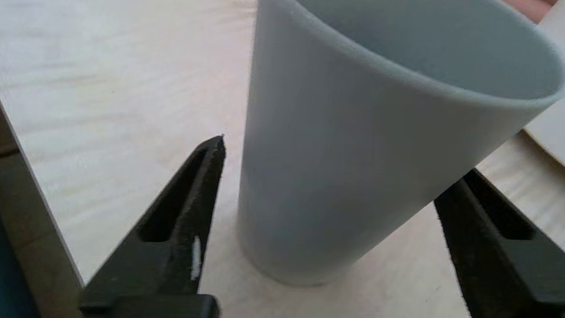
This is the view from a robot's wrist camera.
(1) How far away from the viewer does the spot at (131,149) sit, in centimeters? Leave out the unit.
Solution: 17.4
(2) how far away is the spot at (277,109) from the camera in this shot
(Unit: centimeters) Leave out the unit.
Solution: 7.1
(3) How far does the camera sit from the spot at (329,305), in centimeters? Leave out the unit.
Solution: 13.2
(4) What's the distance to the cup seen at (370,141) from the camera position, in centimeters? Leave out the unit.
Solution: 6.3
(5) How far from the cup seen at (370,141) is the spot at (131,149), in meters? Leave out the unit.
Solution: 0.149
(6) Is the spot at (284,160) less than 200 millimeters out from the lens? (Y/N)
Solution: Y
